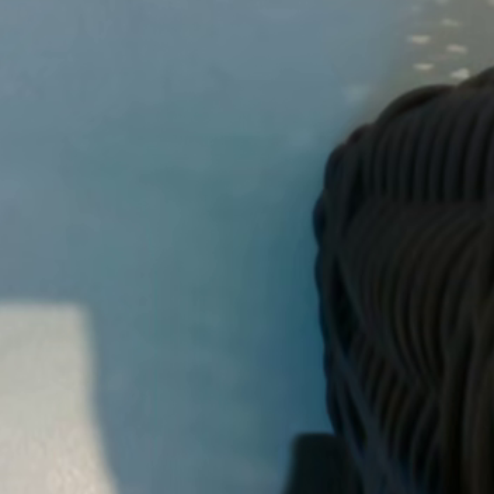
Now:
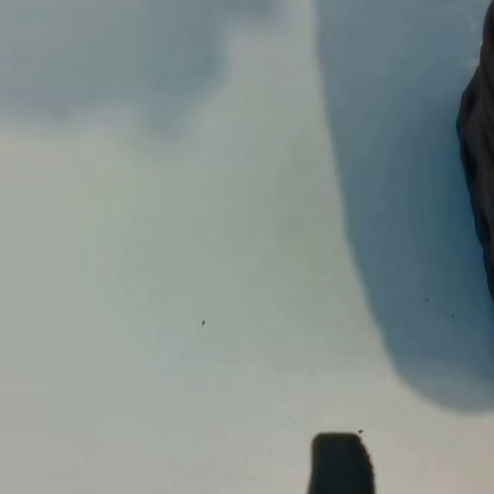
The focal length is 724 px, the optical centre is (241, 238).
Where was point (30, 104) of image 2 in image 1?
out of view
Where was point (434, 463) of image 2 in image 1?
out of view
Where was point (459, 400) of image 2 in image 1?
out of view
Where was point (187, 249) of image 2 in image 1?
out of view
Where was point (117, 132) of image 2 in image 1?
out of view
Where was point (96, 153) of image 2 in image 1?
out of view
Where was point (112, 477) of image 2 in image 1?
out of view
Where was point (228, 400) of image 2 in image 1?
out of view
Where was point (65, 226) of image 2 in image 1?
out of view
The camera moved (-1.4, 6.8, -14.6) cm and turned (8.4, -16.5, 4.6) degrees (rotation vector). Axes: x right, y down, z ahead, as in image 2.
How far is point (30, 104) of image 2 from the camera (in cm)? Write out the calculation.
Match in image 1: out of view, so can't triangulate
Estimated depth ~ 29.1 cm
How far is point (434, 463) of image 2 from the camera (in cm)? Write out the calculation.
Match in image 1: out of view, so can't triangulate
Estimated depth ~ 31.7 cm
